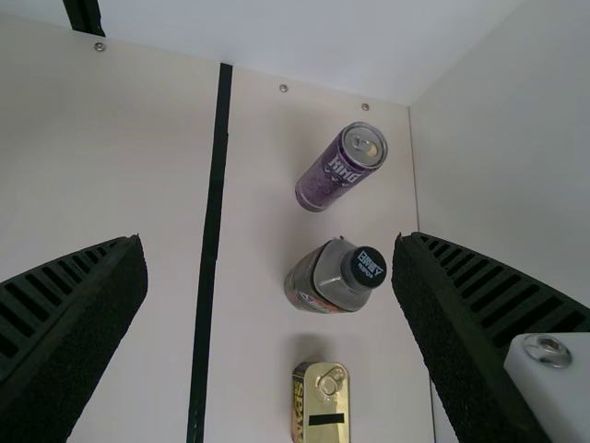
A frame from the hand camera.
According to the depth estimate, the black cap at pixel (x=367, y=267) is 33 cm from the camera.
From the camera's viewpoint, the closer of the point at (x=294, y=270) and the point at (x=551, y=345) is the point at (x=551, y=345).
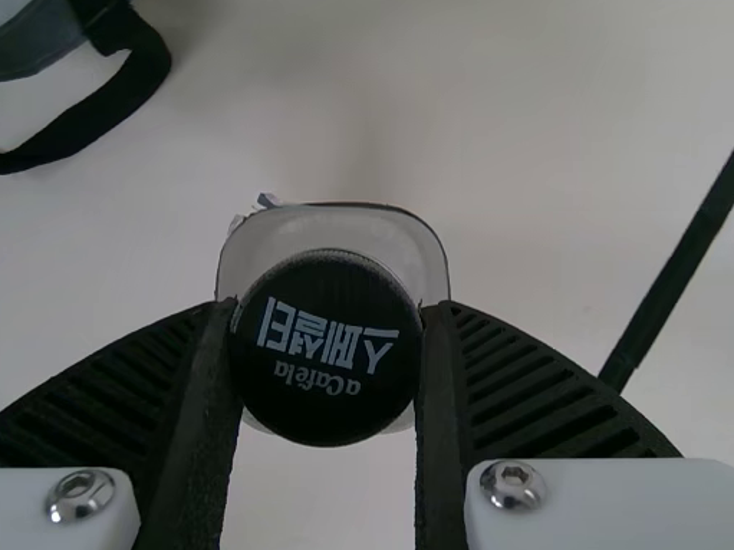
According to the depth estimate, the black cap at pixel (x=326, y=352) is 11 cm from the camera.
